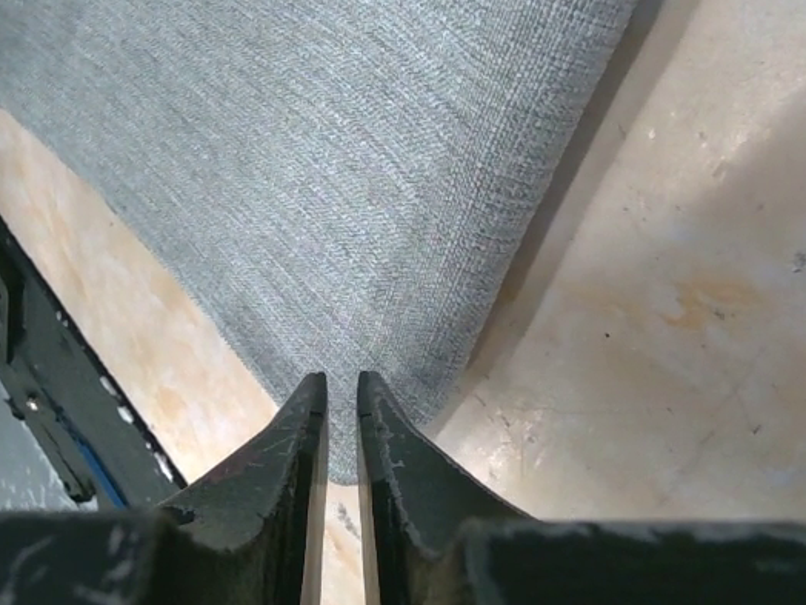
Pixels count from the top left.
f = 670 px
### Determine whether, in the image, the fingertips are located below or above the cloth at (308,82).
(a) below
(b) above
(a)

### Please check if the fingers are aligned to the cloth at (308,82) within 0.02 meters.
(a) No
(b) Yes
(a)

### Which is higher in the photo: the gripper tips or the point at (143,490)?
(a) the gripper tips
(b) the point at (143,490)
(a)

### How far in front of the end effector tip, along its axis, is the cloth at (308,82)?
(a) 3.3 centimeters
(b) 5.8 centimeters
(b)

